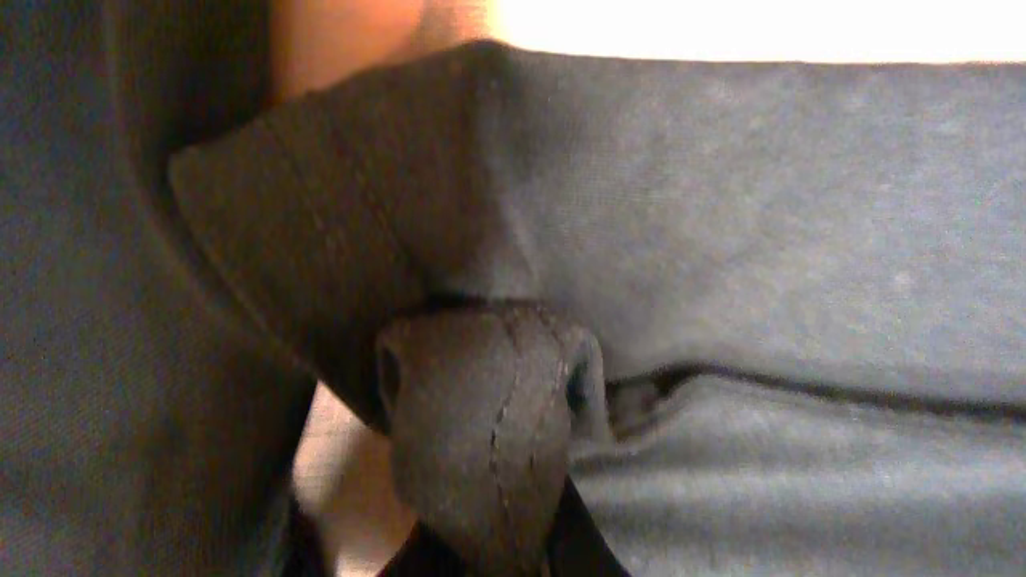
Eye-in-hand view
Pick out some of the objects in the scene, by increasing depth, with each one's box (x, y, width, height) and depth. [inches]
- dark gray fabric: [0, 0, 314, 577]; 3.7 in
- dark gray fabric: [574, 377, 452, 198]; 4.5 in

